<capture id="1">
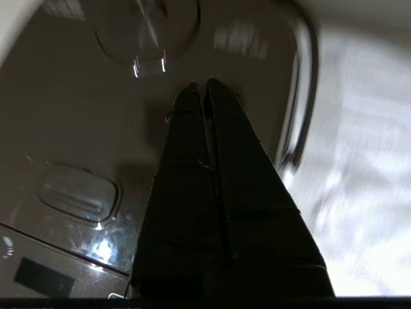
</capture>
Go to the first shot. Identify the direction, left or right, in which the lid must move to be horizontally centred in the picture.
right
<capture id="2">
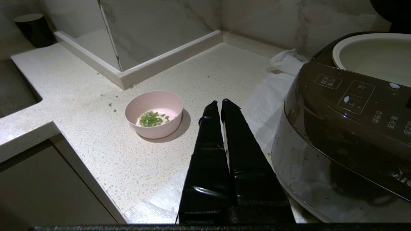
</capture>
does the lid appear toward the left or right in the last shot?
right
